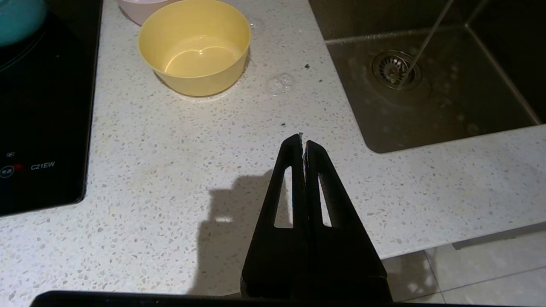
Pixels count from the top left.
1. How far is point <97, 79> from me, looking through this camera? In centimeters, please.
Depth: 33.1 cm.
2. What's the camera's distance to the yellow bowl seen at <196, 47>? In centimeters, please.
I'd say 36.4 cm.
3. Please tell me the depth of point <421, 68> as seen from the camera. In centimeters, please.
About 64.9 cm from the camera.
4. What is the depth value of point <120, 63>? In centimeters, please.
Point <120, 63> sits about 34.3 cm away.
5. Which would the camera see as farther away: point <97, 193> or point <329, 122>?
Looks like point <329, 122>.
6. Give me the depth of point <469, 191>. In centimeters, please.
I'd say 29.0 cm.
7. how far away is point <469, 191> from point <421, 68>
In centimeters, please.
It's about 45.6 cm.
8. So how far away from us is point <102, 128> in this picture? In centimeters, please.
That's 30.1 cm.
